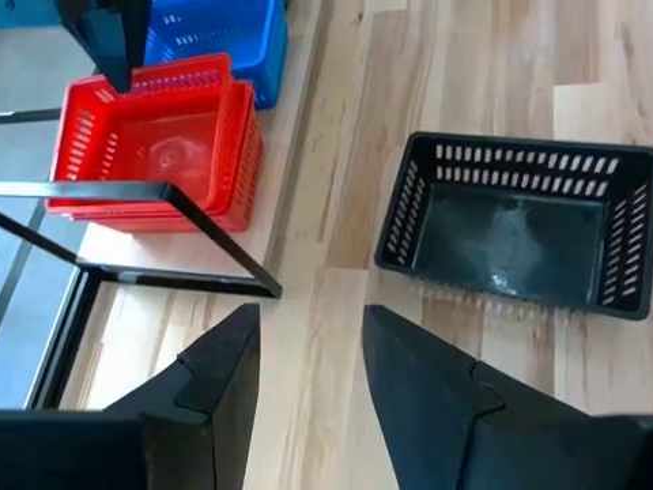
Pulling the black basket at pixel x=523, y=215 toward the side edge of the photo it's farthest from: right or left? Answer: left
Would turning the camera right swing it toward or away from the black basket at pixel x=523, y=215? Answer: toward
